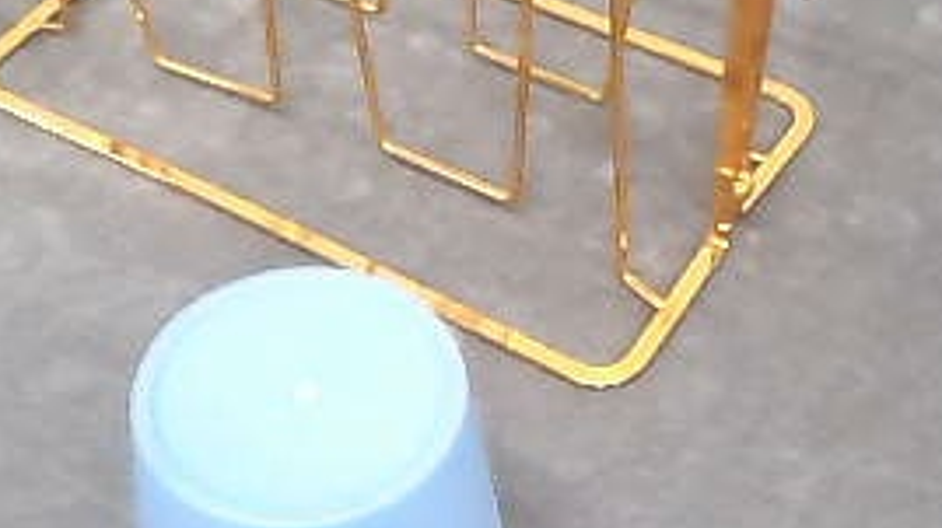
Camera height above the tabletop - 12.3 inches
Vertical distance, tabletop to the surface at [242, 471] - 4.2 inches
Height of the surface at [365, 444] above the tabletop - 4.2 inches
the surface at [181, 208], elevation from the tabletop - 0.0 inches
